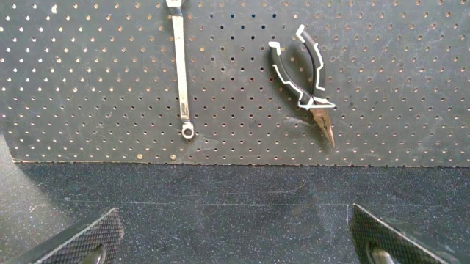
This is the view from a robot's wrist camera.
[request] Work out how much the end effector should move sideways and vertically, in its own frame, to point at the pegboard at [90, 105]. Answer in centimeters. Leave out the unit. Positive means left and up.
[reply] [21.7, -4.4]
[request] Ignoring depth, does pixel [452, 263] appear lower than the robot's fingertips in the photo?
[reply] yes
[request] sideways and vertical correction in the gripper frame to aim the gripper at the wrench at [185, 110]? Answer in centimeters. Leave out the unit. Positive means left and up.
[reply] [7.8, -4.7]
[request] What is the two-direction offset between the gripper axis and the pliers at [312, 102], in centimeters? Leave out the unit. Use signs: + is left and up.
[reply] [-9.0, -2.6]
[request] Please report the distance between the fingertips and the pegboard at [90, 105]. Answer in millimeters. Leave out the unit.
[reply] 325
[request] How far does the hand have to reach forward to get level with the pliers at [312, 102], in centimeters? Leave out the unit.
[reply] 22.4
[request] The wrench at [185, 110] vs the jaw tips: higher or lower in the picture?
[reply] higher
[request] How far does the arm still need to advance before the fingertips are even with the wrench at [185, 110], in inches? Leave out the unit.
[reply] 9.4
